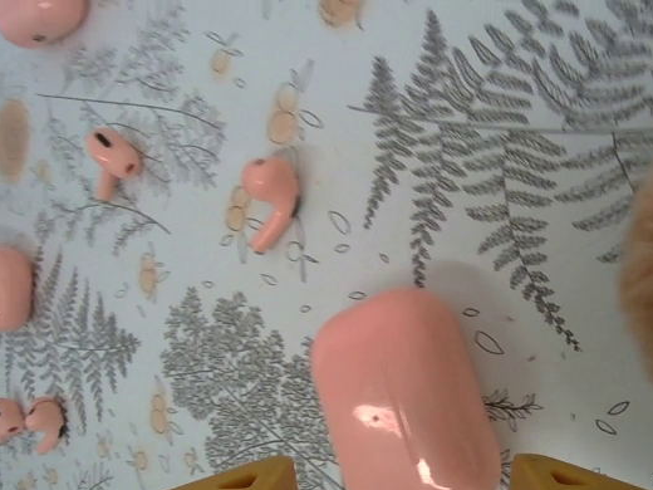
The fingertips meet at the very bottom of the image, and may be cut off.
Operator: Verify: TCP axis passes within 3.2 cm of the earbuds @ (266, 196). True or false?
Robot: false
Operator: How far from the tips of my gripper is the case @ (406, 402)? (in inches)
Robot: About 1.1 in.
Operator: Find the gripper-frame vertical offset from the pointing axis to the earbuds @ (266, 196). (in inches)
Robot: Go 1.3 in up.
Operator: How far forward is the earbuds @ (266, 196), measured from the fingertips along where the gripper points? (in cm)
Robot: 8.4 cm along the approach axis.
